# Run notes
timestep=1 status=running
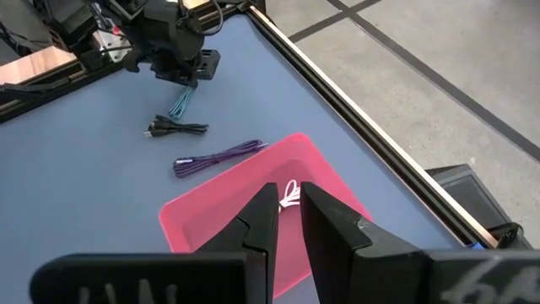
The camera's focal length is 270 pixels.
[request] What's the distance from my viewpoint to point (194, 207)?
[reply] 442mm.
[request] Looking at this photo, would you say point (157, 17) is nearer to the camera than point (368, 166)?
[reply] Yes.
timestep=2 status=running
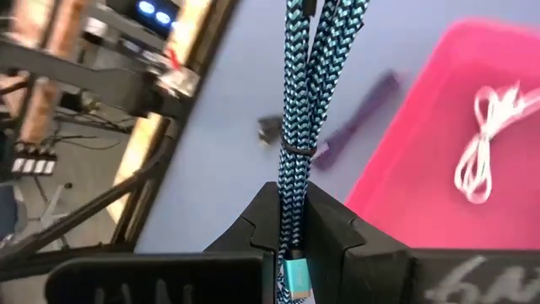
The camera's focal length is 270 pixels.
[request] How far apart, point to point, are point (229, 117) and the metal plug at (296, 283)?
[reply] 445mm.
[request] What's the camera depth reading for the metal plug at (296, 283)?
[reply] 95mm.
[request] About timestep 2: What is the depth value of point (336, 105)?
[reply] 397mm.
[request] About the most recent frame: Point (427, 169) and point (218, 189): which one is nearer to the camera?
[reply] Point (427, 169).
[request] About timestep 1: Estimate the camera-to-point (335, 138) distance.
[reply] 505mm.
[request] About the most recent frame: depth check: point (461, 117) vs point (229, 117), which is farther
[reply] Point (229, 117).
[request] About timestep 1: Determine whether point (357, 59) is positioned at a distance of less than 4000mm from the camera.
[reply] Yes.
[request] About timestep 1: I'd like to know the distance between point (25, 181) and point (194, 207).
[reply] 336mm.
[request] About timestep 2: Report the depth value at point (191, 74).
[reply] 568mm.
